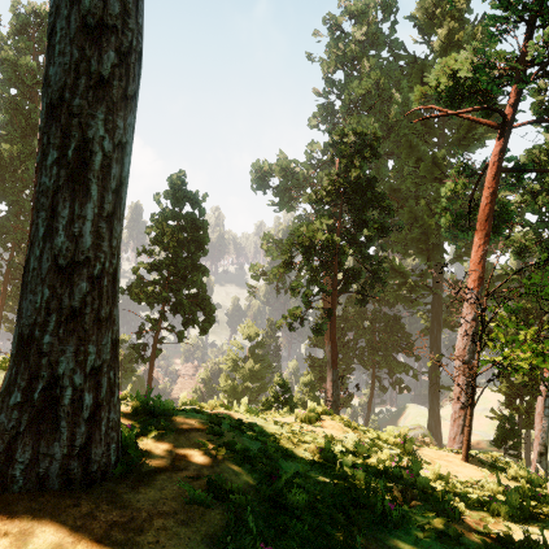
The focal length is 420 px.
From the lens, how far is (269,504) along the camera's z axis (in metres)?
4.80

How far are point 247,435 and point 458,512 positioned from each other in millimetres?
3318

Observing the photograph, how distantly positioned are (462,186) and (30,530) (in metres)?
25.4

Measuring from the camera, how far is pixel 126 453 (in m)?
4.98

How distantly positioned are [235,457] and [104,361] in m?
2.34

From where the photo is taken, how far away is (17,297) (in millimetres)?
43501

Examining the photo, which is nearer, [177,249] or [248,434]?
[248,434]

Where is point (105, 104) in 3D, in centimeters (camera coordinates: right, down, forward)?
(-181, -179, 440)

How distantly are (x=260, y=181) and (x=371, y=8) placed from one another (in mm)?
24648

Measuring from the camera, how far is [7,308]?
175ft

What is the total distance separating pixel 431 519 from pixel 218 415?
3.94 meters

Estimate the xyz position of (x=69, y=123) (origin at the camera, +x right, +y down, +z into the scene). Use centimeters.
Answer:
(-215, -156, 424)

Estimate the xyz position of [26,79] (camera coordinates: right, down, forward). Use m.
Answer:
(-24.47, -19.03, 39.93)

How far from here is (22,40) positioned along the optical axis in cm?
4226

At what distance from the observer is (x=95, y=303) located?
167 inches

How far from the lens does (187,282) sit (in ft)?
106

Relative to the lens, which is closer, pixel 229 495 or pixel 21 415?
pixel 21 415

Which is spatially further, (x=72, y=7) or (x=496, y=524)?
(x=496, y=524)

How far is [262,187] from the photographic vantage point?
57.2m

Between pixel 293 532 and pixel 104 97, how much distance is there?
508cm

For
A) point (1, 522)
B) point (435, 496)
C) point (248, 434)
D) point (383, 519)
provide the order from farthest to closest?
point (248, 434) > point (435, 496) > point (383, 519) > point (1, 522)

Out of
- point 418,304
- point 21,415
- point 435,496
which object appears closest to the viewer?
point 21,415

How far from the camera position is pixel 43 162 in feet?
14.0
